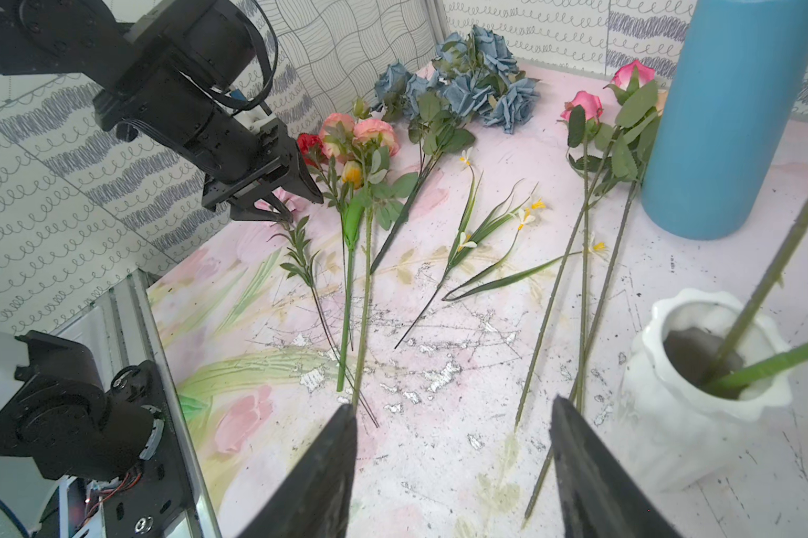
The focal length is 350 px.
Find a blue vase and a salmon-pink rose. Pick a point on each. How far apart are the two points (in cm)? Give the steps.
Blue vase: pixel (753, 34), depth ≈ 23.0 cm
Salmon-pink rose: pixel (371, 128), depth ≈ 55.6 cm
Difference across the image ≈ 32.2 cm
Depth difference = 55.6 - 23.0 = 32.6 cm
Total distance = √(difference across the image² + depth difference²) = √(32.2² + 32.6²) = 45.8 cm
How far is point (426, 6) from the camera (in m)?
0.778
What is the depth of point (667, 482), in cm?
22.2
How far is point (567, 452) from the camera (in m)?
0.083
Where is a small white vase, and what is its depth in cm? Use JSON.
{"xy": [680, 432], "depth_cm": 15.2}
